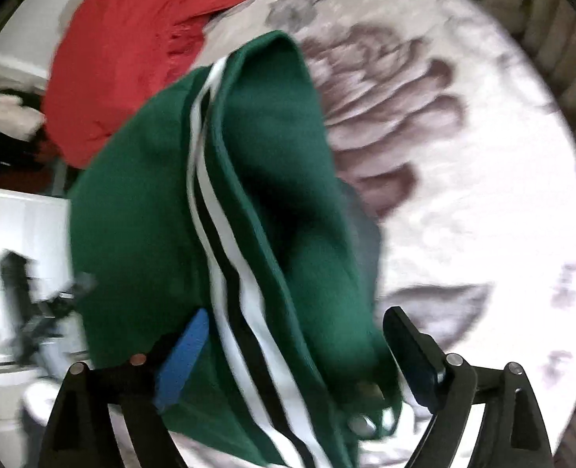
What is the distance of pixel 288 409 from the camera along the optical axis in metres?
0.090

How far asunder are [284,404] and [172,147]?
0.148 metres

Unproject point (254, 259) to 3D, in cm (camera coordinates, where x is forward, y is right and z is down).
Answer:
(9.4, -1.3, 1.0)

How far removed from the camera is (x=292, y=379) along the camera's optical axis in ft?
0.301

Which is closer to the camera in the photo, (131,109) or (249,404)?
(249,404)

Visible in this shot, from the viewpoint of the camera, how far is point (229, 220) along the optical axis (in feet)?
0.317

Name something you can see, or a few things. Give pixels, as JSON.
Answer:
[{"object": "dark garment", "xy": [362, 227]}, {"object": "red garment", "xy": [120, 66]}]

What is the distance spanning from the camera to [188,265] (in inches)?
4.50

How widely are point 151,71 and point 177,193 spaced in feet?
1.977

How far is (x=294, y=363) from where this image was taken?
0.299 feet

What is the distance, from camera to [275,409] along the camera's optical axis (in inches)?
3.63

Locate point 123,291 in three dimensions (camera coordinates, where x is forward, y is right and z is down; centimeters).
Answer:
(11.3, -9.4, 3.2)

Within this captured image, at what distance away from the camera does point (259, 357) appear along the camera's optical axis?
0.095m

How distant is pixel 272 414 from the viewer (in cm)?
9.3

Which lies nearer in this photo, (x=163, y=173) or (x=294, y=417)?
(x=294, y=417)

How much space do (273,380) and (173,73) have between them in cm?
69.6

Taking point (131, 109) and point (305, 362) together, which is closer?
point (305, 362)

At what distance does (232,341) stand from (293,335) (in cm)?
2.9
